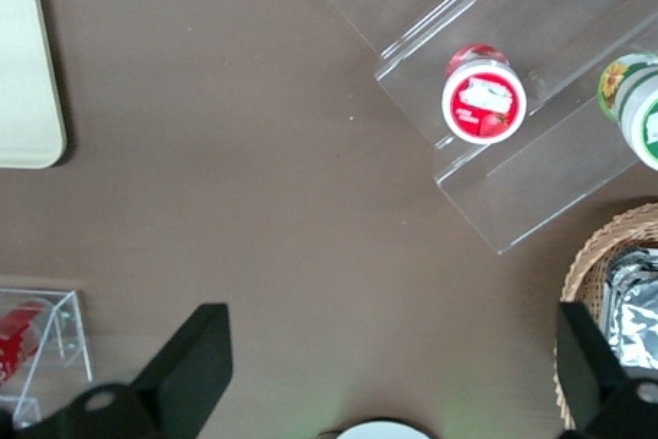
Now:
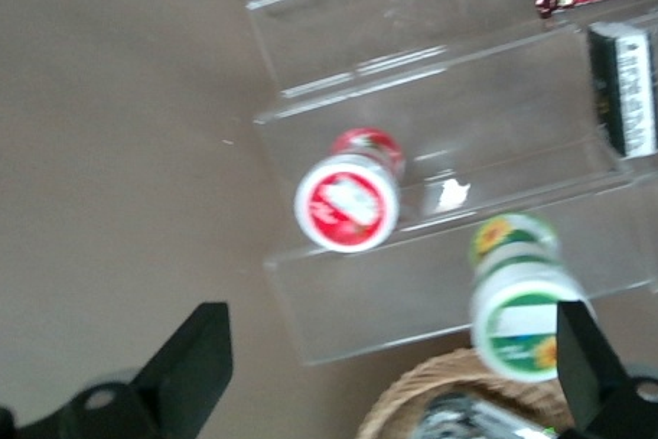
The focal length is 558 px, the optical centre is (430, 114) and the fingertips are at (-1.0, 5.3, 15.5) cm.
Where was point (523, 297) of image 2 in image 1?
out of view
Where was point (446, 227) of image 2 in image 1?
[570, 91]
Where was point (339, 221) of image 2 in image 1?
[484, 117]
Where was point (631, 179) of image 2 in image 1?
out of view
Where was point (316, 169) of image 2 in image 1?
[448, 83]
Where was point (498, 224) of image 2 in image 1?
[613, 69]
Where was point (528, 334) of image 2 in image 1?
out of view
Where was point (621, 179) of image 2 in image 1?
out of view
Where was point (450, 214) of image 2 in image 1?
[568, 79]
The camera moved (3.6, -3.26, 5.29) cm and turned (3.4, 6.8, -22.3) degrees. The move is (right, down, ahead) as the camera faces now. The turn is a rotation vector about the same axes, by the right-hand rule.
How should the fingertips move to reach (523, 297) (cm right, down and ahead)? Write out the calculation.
In image 1: out of view, so can't triangulate
Depth ≈ 25.2 cm
Right of the camera = (x - centre x) · depth / focal length = (523 - 430) · 25.2 / 558 = 4.2 cm
Down from the camera = (y - centre y) · depth / focal length = (297 - 114) · 25.2 / 558 = 8.3 cm
From the fingertips = (right, down, depth) - fingertips = (4.2, 8.3, 25.2) - (-1.0, 5.3, 15.5) = (5.2, 3.0, 9.7) cm
Between the fingers? no
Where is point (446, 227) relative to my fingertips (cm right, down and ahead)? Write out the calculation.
In image 1: (570, 91)
Lens distortion: small
Corrected for the turn = (570, 91) rotated by (-3.4, -6.8, 22.3) degrees = (495, 165)
Disparity in y = 165 - 227 = -62 px
Pixels from centre = 165 - 114 = 51 px
Depth = (focal length · move down - pixels from centre · move ahead) / disparity = (558 · (-3.26) - 51 · 5.29) / (-62) = (-1819.08 - 269.79) / (-62) = -2088.87 / (-62) = 33.7 cm
Right of the camera = (x - centre x) · depth / focal length = (446 - 430) · 33.7 / 558 = 1.0 cm
Down from the camera = (y - centre y) · depth / focal length = (227 - 114) · 33.7 / 558 = 6.8 cm
From the fingertips = (right, down, depth) - fingertips = (1.0, 6.8, 33.7) - (-1.0, 5.3, 15.5) = (2.0, 1.5, 18.2) cm
Between the fingers? no
